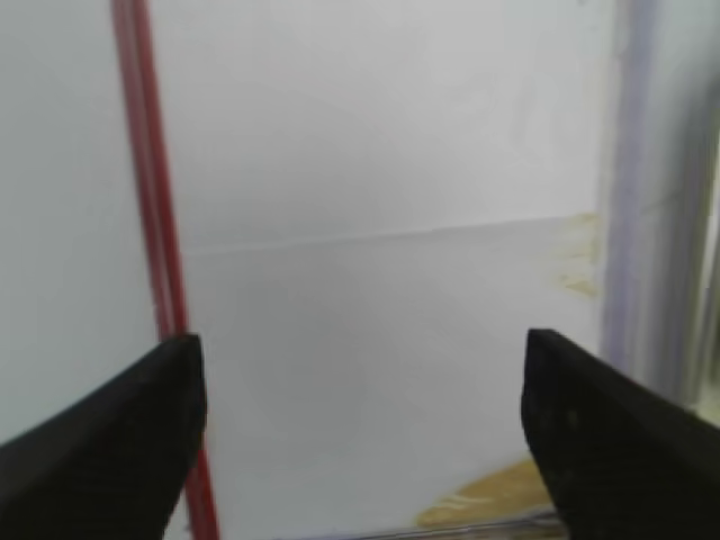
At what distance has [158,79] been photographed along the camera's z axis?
0.599ft

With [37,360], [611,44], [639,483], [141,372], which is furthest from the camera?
[37,360]

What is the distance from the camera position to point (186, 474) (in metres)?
0.109

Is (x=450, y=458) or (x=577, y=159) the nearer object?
(x=577, y=159)

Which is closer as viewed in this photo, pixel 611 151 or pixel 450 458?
pixel 611 151

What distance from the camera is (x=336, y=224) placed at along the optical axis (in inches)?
7.80

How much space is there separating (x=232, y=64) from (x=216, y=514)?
0.179 m

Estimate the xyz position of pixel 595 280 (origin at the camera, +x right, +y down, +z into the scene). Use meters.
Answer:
(0.088, 0.014, 0.207)

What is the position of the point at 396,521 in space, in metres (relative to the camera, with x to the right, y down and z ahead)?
(0.015, 0.117, 0.234)

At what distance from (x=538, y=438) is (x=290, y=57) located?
0.446 ft

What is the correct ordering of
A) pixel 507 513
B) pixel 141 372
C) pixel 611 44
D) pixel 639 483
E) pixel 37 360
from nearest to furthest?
pixel 639 483
pixel 141 372
pixel 611 44
pixel 37 360
pixel 507 513

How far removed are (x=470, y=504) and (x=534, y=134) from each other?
0.504ft

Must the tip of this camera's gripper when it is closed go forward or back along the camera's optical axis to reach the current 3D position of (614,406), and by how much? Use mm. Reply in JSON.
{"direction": "back", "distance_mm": 37}

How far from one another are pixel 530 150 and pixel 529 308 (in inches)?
2.36

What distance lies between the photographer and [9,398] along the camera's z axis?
0.213m

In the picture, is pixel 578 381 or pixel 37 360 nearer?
pixel 578 381

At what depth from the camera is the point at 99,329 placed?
206 mm

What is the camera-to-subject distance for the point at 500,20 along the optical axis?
0.181m

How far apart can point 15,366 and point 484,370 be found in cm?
17.9

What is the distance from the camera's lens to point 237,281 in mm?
203

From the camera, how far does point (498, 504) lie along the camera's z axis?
0.233m

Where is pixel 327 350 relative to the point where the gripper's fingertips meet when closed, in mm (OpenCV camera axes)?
(-14, 13, 91)

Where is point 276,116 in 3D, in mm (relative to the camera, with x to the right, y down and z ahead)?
(-29, -43, 187)

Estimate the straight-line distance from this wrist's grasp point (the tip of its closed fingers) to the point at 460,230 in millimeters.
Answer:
93

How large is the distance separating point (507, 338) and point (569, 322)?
0.079 ft

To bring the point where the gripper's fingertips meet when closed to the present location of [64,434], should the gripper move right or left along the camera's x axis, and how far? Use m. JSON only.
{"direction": "left", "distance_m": 0.043}

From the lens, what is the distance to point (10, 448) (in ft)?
0.245
